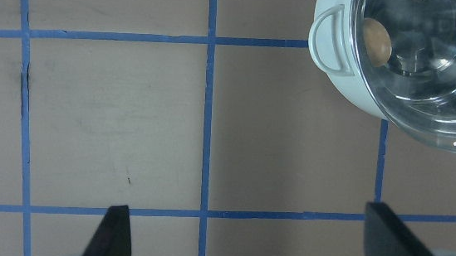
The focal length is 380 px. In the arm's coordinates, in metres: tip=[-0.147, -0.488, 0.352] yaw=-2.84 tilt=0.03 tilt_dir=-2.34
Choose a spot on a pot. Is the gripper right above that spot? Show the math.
Pot: at (393, 38)
Going straight down, the gripper lands at: (217, 93)
Error right in the image ≈ 0.217 m
Error up in the image ≈ 0.070 m
Image right, in the arm's axes = (cos(yaw), sin(yaw)) = (cos(-2.84), sin(-2.84)) = (-0.955, -0.297)
Image up, in the arm's axes = (-sin(yaw), cos(yaw)) = (0.297, -0.955)
Move = error right × image right + error up × image up = 0.217 × (-0.955, -0.297) + 0.070 × (0.297, -0.955) = (-0.186, -0.131) m
Goal = tip + move = (-0.147, -0.488) + (-0.186, -0.131) = (-0.333, -0.619) m
Length of the move = √((-0.186)² + (-0.131)²) = 0.228 m
Lined up (within 0.02 m)? 0.228 ≥ 0.02, so no
